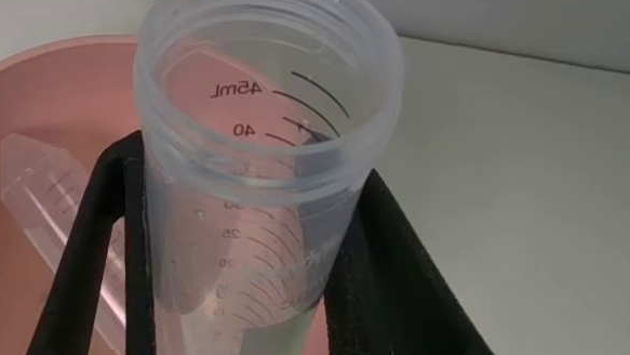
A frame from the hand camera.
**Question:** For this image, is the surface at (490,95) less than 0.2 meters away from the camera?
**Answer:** No

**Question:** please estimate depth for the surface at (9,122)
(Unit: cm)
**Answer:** 21.6 centimeters

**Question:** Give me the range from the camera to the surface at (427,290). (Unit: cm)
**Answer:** 9.3 centimeters

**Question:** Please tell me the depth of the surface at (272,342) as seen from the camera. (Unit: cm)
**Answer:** 11.9 centimeters

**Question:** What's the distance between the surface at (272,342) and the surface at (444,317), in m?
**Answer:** 0.039 meters

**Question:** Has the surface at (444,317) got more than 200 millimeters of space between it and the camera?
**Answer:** No

